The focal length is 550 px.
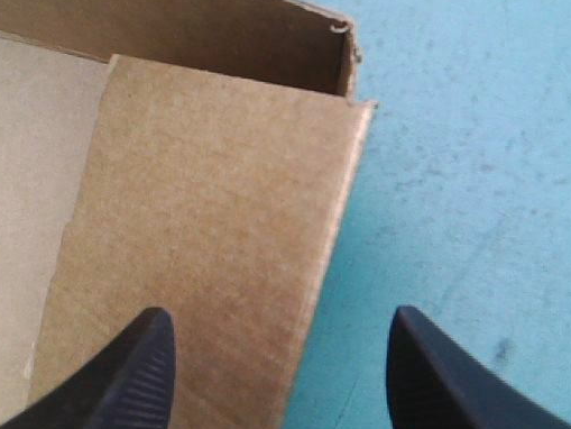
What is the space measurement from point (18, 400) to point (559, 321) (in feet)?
0.776

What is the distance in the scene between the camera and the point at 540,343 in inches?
9.30

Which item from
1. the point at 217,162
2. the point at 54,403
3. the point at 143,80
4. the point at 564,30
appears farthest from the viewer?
the point at 564,30

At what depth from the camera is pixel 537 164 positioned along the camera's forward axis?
23.2 cm

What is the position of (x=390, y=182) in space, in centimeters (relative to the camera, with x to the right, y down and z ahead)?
(4.5, -1.4, 23.6)

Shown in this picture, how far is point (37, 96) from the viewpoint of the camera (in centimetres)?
24.1

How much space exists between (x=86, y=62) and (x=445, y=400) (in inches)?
8.30

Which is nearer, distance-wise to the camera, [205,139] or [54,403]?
[54,403]

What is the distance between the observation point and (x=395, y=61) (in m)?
0.233

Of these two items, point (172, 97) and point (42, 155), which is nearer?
point (172, 97)

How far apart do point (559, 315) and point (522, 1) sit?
129 millimetres

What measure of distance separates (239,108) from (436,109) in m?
0.121

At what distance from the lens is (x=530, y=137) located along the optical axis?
0.232m

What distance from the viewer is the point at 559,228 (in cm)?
23.3

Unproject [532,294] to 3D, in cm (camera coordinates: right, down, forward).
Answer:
(10.2, 3.3, 23.5)

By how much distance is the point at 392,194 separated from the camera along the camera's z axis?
0.775 feet

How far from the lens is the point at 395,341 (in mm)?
112

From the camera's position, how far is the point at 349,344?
24.1 centimetres

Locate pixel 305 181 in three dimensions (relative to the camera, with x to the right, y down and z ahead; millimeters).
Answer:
(5, -7, 124)

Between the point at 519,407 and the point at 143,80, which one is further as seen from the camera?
the point at 143,80

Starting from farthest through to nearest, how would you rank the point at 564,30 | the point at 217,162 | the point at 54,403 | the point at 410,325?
the point at 564,30
the point at 217,162
the point at 410,325
the point at 54,403

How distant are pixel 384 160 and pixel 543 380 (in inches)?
4.43

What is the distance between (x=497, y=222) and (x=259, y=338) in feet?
0.468
